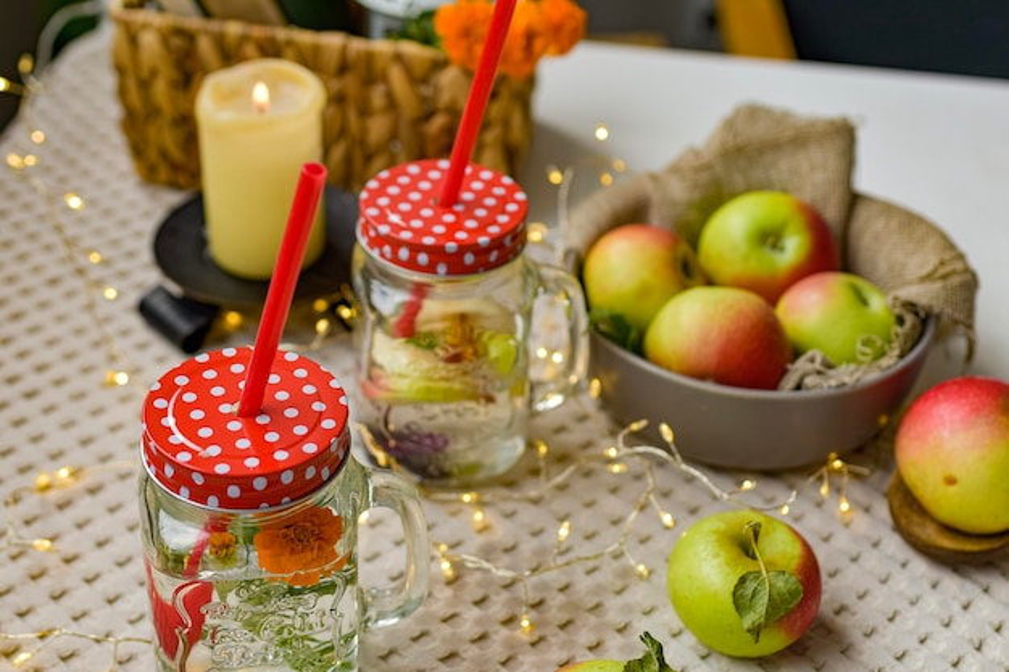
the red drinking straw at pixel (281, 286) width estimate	0.9 cm
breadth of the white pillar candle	6.0 cm
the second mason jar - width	10.5 cm
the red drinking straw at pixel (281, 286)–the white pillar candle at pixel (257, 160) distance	22.9 cm
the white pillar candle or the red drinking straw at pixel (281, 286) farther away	the white pillar candle
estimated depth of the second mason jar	92.1 cm
